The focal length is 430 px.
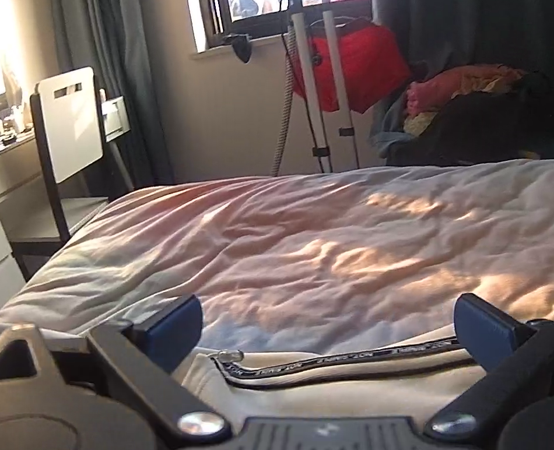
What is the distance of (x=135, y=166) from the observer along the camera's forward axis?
2.005 metres

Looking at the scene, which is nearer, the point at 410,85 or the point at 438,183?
the point at 438,183

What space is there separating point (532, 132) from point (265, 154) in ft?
3.807

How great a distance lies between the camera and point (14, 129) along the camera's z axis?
1525 millimetres

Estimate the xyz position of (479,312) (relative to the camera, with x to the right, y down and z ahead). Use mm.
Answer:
(54, 24, 107)

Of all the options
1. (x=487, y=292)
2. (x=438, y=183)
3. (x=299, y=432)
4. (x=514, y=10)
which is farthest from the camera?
(x=514, y=10)

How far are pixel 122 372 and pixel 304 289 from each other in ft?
1.307

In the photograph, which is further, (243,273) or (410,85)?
(410,85)

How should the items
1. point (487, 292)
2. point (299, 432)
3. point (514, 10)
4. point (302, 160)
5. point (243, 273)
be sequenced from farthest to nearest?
point (302, 160) > point (514, 10) > point (243, 273) > point (487, 292) > point (299, 432)

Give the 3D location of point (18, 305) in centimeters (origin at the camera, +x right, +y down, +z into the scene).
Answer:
(-36.8, 11.6, 52.9)

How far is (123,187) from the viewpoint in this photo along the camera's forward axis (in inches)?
74.08

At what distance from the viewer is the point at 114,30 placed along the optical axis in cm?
178.4

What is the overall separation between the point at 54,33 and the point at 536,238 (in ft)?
7.182

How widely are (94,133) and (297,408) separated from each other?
59.74 inches

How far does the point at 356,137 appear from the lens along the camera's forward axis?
1.415 m

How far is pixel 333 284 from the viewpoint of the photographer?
464mm

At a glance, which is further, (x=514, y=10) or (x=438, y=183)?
(x=514, y=10)

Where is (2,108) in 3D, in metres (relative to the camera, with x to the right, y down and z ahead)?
(-1.211, -0.476, 1.569)

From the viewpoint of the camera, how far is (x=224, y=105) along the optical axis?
1.850 meters

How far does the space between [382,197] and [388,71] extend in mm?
806

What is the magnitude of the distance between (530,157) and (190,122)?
4.821 ft

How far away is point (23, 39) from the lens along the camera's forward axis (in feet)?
5.415

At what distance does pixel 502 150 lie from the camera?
0.974m
